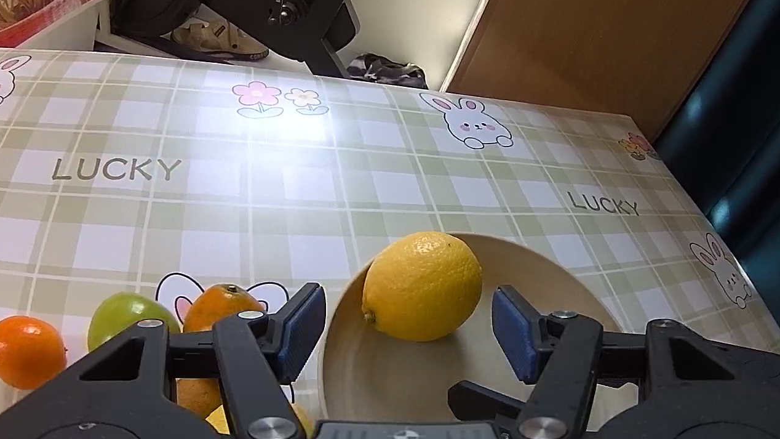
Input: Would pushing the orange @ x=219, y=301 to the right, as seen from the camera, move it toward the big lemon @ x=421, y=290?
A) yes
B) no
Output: A
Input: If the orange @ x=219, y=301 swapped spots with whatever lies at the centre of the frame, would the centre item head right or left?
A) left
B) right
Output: A
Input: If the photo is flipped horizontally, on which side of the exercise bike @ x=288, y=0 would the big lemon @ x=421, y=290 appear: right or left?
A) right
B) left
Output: B
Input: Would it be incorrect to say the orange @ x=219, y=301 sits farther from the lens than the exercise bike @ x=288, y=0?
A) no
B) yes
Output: B
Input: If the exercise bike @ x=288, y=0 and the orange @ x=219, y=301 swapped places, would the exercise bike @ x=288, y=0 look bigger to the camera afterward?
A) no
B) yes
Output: B
